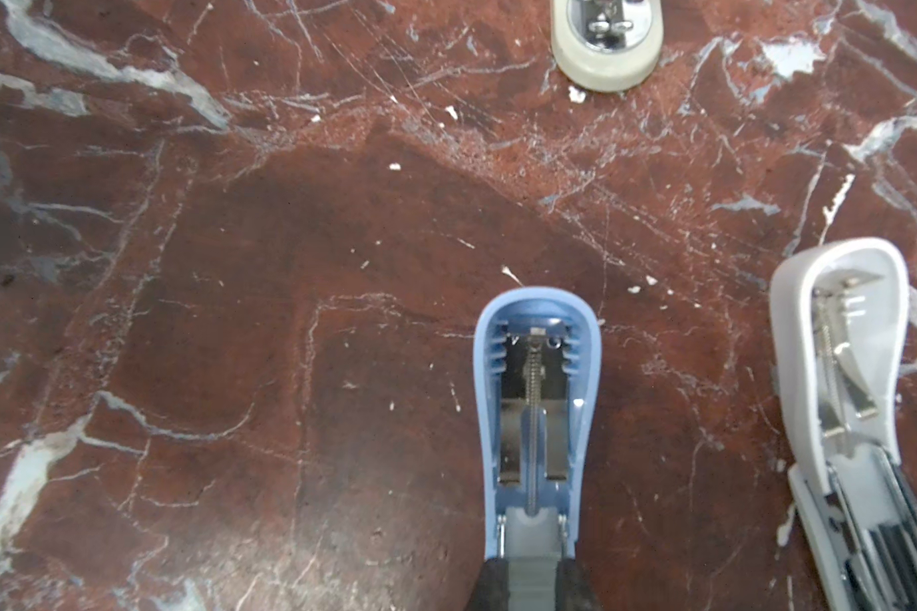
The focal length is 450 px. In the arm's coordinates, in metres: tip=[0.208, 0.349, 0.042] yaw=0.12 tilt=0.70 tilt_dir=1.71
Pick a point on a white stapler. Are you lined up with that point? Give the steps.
White stapler: pixel (852, 446)
Where the gripper would land if lowered vertically: (520, 579)
Offset right in the image ≈ 0.086 m
Offset up in the image ≈ 0.025 m
Image right, in the arm's axes = (cos(yaw), sin(yaw)) = (cos(0.12), sin(0.12)) = (0.993, 0.120)
Image up, in the arm's axes = (-sin(yaw), cos(yaw)) = (-0.120, 0.993)
Move = offset right · image right + offset up · image up = 0.086 · (0.993, 0.120) + 0.025 · (-0.120, 0.993) = (0.082, 0.035) m
Target = tip + move = (0.208, 0.349) + (0.082, 0.035) = (0.290, 0.384) m
Distance to move = √(0.082² + 0.035²) = 0.089 m
Lined up (within 0.02 m)? 0.089 ≥ 0.02, so no
